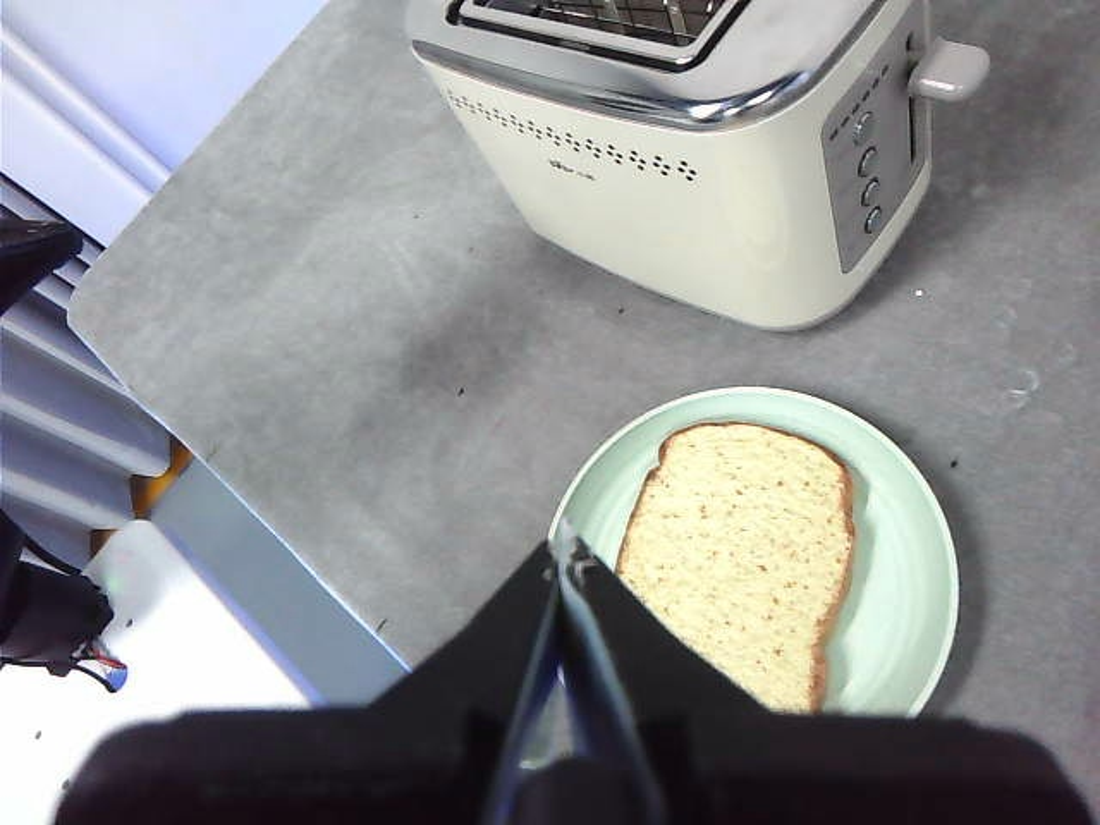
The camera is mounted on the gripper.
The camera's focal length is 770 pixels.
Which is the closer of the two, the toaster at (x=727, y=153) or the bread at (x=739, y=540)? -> The toaster.
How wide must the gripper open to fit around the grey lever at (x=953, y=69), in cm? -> 2.8 centimeters or so.
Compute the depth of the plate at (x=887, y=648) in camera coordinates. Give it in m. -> The camera is 0.355 meters from the plate at (x=887, y=648).
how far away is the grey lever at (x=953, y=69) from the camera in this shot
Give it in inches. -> Maybe 13.2 inches.
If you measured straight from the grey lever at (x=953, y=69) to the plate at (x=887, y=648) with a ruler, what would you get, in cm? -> About 25.8 centimeters, straight-line.
